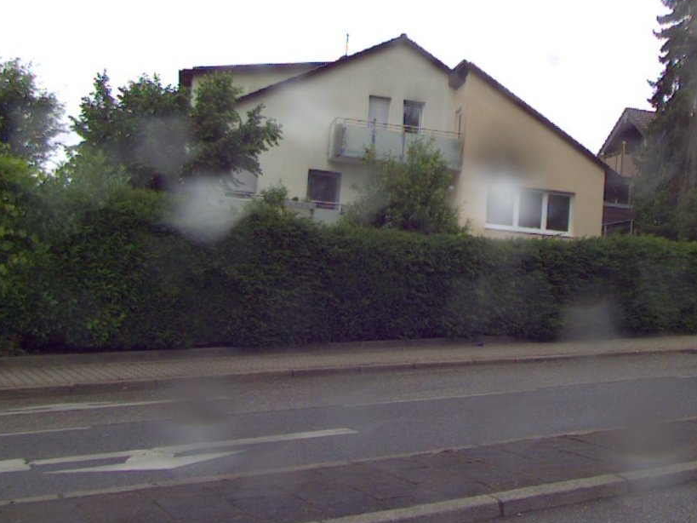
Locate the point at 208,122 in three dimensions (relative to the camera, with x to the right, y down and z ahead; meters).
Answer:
(-3.96, -3.80, 23.90)

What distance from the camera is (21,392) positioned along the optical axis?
36.5ft

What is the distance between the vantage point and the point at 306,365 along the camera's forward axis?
43.8 feet

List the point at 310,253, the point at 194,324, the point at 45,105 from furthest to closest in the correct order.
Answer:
the point at 45,105 → the point at 310,253 → the point at 194,324

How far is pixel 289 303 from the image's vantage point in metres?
15.4

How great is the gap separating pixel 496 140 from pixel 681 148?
9310mm

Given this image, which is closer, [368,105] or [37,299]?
[37,299]

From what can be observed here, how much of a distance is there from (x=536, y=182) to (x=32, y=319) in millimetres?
20166

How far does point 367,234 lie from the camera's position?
16345 millimetres

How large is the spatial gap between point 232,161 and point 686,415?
1871 centimetres

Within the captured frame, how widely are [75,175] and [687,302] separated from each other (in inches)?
589

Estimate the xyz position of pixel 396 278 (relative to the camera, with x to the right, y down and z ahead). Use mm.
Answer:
(948, 323, 16495)

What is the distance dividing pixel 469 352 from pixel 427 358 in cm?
93

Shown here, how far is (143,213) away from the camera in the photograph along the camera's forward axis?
556 inches

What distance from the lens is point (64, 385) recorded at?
11.4 meters

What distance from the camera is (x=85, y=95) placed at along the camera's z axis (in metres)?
25.3

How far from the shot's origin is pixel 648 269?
20071 millimetres

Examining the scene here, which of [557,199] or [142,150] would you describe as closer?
[142,150]

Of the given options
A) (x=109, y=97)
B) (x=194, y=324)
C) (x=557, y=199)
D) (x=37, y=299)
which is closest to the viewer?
(x=37, y=299)

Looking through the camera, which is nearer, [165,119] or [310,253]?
[310,253]

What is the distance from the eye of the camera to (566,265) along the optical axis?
736 inches

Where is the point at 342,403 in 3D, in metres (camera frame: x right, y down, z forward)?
(-0.12, 2.57, 15.85)

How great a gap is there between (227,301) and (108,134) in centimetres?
1116
